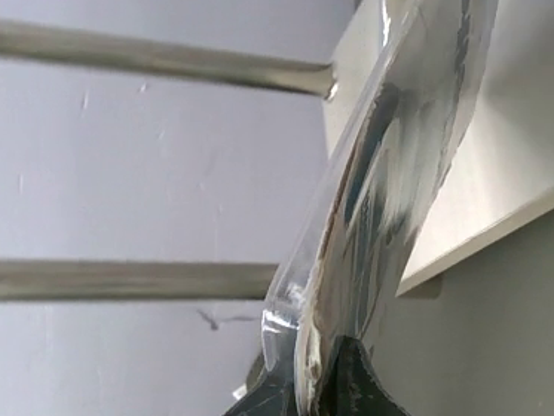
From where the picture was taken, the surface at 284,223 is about 67 cm away.
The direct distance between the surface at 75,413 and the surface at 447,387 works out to 42 cm.
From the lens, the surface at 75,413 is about 63 cm away.
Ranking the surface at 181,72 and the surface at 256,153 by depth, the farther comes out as the surface at 256,153.
